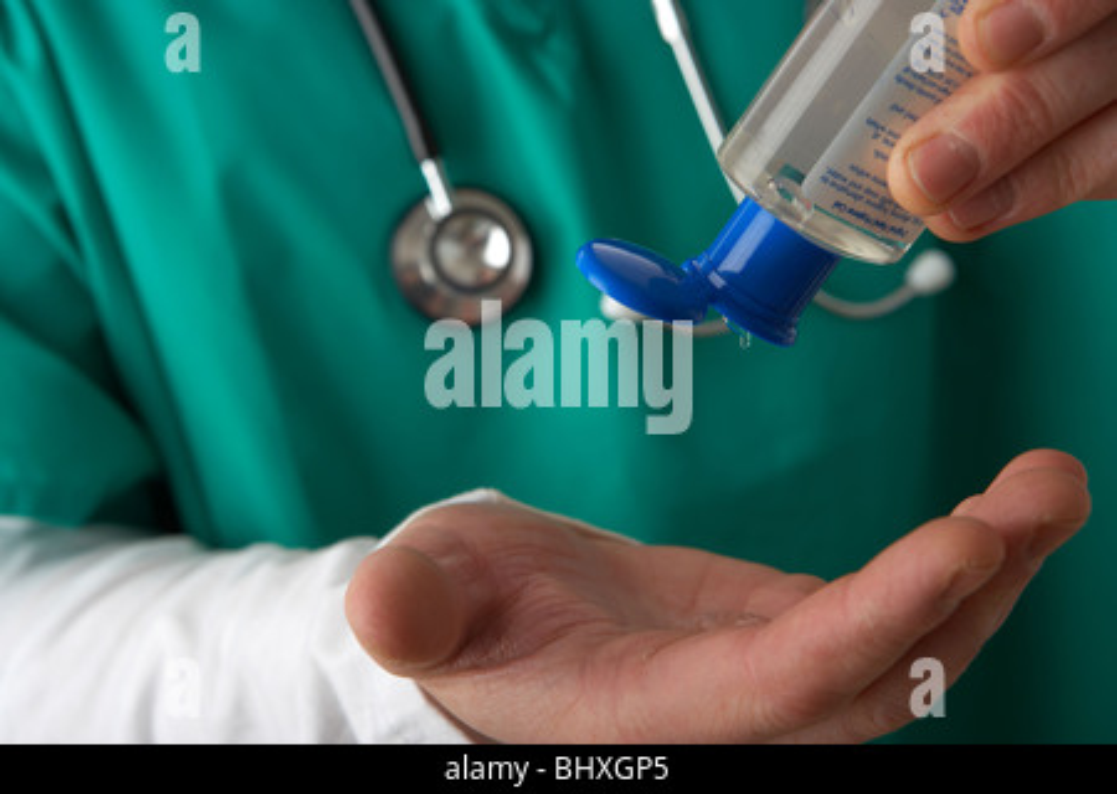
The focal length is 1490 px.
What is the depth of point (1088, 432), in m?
0.56
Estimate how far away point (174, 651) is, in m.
0.41
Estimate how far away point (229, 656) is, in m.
0.41
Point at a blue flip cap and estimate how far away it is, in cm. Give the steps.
Position in the image: (721, 276)
Endpoints: (587, 276), (832, 271)
Apparent size = √((832 − 587)² + (276 − 271)²) = 245 px
Real size ≈ 5.6 cm
Depth = focal length × real size ÷ apparent size = 1490 × 5.6 ÷ 245 = 34.1 cm
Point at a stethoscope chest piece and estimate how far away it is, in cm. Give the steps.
Position in the image: (462, 256)
Endpoints: (393, 269), (529, 246)
Apparent size = √((529 − 393)² + (269 − 246)²) = 138 px
Real size ≈ 4.0 cm
Depth = focal length × real size ÷ apparent size = 1490 × 4.0 ÷ 138 = 43.2 cm
